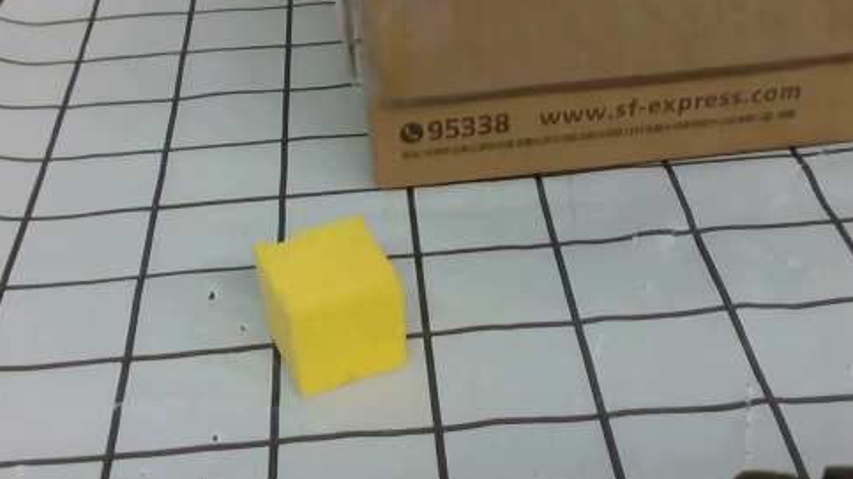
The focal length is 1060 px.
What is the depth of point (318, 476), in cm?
30.7
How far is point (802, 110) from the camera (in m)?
0.40
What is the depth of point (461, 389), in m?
0.33
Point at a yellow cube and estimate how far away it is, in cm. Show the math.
Pixel: (327, 281)
Edges: (312, 230), (357, 379)
Span in pixels = √((357 − 312)² + (379 − 230)²) = 156 px
True span ≈ 4.9 cm
Depth = focal length × true span ÷ span in pixels = 1060 × 4.9 ÷ 156 = 33.3 cm
